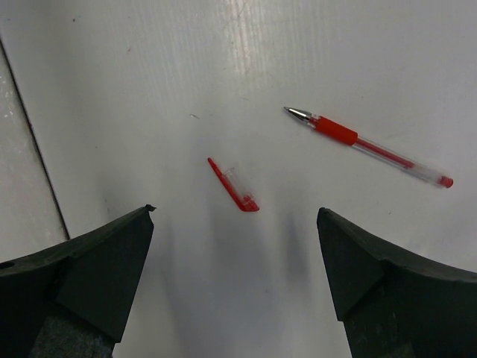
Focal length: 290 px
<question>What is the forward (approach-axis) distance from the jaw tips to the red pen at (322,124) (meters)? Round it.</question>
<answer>0.07 m</answer>
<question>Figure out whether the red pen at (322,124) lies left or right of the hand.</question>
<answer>right</answer>
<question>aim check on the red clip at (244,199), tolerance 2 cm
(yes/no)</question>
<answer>no</answer>
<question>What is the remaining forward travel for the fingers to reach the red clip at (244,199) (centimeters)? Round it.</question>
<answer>4 cm</answer>
